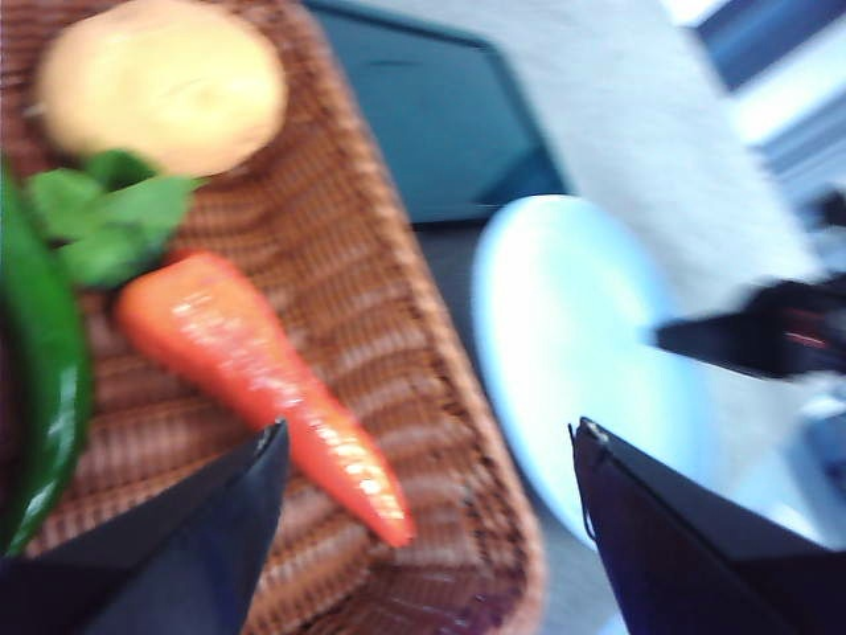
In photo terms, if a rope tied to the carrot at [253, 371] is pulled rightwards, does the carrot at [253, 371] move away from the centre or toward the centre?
toward the centre
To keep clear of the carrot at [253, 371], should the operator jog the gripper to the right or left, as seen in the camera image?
right
